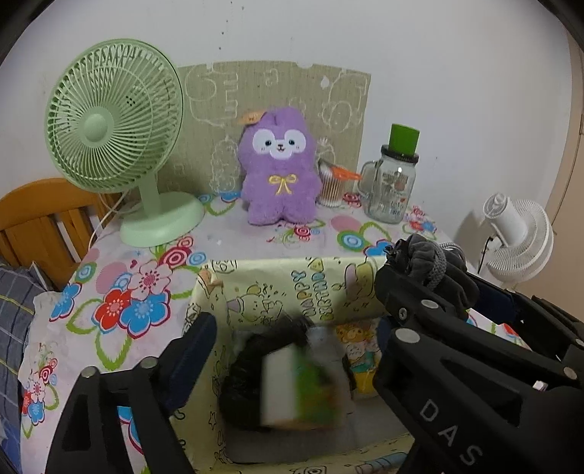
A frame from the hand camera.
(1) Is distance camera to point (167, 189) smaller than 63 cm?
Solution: yes
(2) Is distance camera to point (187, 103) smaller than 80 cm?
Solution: yes
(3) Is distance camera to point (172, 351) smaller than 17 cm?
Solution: yes
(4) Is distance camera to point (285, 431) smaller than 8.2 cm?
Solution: no
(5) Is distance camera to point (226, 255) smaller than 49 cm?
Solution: yes
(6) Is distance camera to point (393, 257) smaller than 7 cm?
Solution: no
